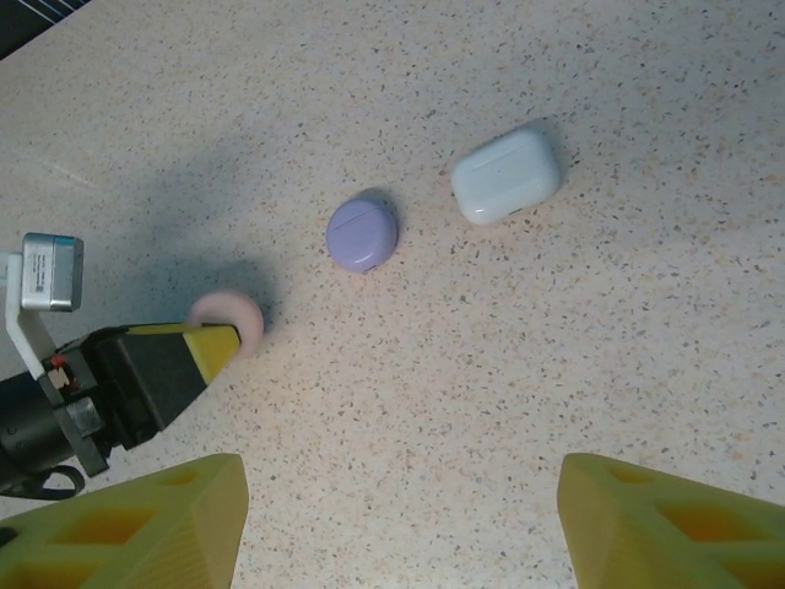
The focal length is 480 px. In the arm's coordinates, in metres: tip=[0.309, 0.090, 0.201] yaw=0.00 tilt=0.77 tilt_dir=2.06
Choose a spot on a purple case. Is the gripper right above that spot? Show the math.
Purple case: pixel (362, 231)
Where the gripper would land: (547, 425)
Error right in the picture ~ -0.102 m
Error up in the picture ~ 0.121 m
Picture right, in the arm's axes = (cos(yaw), sin(yaw)) = (cos(0.00), sin(0.00)) = (1.000, 0.000)
Picture up, in the arm's axes = (-sin(yaw), cos(yaw)) = (0.000, 1.000)
Move = error right * picture right + error up * picture up = -0.102 * (1.000, 0.000) + 0.121 * (0.000, 1.000) = (-0.102, 0.121) m
Target = tip + move = (0.309, 0.090) + (-0.102, 0.121) = (0.207, 0.211) m
Distance to move = sqrt((-0.102)**2 + 0.121**2) = 0.158 m
Lined up (within 0.02 m)? 0.158 >= 0.02, so no
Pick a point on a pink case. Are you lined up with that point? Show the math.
Pink case: pixel (232, 318)
Where the gripper would land: (547, 425)
Error right in the picture ~ -0.190 m
Error up in the picture ~ 0.069 m
Picture right, in the arm's axes = (cos(yaw), sin(yaw)) = (cos(0.00), sin(0.00)) = (1.000, 0.000)
Picture up, in the arm's axes = (-sin(yaw), cos(yaw)) = (0.000, 1.000)
Move = error right * picture right + error up * picture up = -0.190 * (1.000, 0.000) + 0.069 * (0.000, 1.000) = (-0.190, 0.069) m
Target = tip + move = (0.309, 0.090) + (-0.190, 0.069) = (0.119, 0.159) m
Distance to move = sqrt((-0.190)**2 + 0.069**2) = 0.202 m
Lined up (within 0.02 m)? 0.202 >= 0.02, so no
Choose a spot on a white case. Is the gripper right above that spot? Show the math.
White case: pixel (507, 173)
Where the gripper would land: (547, 425)
Error right in the picture ~ -0.008 m
Error up in the picture ~ 0.139 m
Picture right, in the arm's axes = (cos(yaw), sin(yaw)) = (cos(0.00), sin(0.00)) = (1.000, 0.000)
Picture up, in the arm's axes = (-sin(yaw), cos(yaw)) = (0.000, 1.000)
Move = error right * picture right + error up * picture up = -0.008 * (1.000, 0.000) + 0.139 * (0.000, 1.000) = (-0.008, 0.139) m
Target = tip + move = (0.309, 0.090) + (-0.008, 0.139) = (0.301, 0.229) m
Distance to move = sqrt((-0.008)**2 + 0.139**2) = 0.139 m
Lined up (within 0.02 m)? 0.139 >= 0.02, so no
